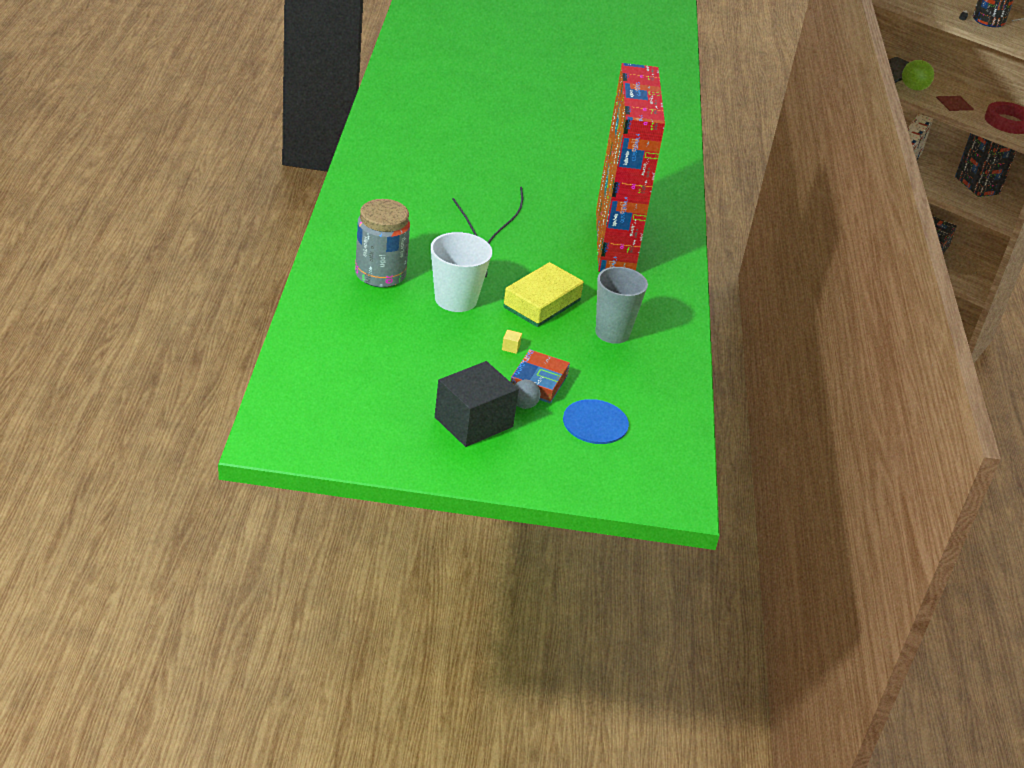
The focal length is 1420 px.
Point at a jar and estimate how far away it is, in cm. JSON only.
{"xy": [382, 243], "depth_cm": 208.6}
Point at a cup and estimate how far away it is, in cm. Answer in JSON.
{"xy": [459, 269], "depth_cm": 205.3}
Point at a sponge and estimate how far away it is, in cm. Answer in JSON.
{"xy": [543, 294], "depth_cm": 211.2}
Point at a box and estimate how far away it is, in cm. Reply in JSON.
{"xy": [629, 166], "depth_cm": 212.3}
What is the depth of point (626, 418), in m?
1.96
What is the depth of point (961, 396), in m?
1.79
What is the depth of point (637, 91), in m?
2.15
